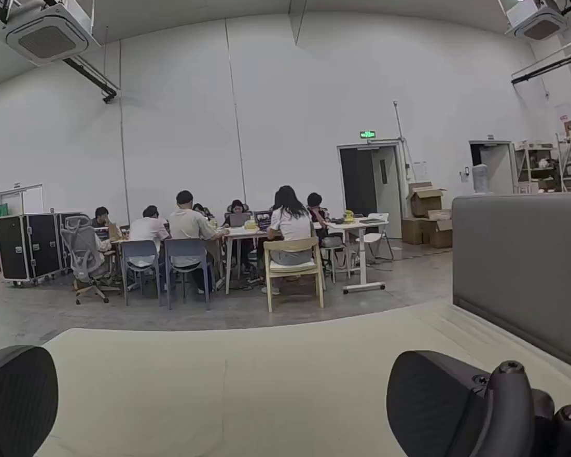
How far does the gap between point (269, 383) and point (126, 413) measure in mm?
454

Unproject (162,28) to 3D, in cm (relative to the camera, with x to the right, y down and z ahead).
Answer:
(-272.3, -478.2, 550.7)

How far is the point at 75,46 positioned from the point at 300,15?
438.8 centimetres

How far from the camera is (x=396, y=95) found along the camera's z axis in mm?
6337

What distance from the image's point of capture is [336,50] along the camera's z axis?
6080mm

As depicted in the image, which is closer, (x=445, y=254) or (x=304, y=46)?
(x=445, y=254)

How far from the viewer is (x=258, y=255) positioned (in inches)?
185.53

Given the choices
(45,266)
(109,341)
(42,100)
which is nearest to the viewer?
(109,341)

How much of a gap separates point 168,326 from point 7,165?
7.190 m

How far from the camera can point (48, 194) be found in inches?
215.86

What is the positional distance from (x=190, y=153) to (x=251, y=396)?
18.941ft

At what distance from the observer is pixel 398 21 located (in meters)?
6.209

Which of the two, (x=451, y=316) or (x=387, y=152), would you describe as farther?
(x=387, y=152)

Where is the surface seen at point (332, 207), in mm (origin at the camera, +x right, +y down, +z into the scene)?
(1018, -432, 6303)

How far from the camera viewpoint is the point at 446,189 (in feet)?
21.923

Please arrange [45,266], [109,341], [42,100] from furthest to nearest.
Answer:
[42,100] > [45,266] > [109,341]

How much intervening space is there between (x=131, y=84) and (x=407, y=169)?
6671 millimetres

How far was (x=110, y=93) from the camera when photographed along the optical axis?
17.269 ft

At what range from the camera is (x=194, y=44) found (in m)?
5.677

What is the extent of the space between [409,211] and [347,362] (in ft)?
20.228

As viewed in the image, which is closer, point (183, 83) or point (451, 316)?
point (451, 316)

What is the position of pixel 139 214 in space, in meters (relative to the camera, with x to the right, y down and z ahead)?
(-3.124, -0.280, 5.799)

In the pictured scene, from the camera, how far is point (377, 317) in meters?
1.345
